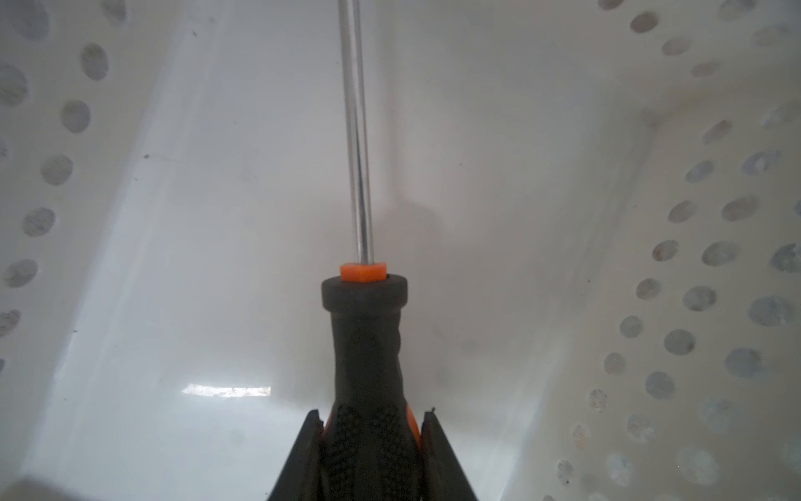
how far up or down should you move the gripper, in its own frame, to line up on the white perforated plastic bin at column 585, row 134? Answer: You'd move 7.9cm up.
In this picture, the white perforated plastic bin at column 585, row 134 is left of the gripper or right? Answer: Hmm, right.
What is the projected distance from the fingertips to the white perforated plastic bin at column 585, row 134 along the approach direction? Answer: 6.1cm along the approach axis.
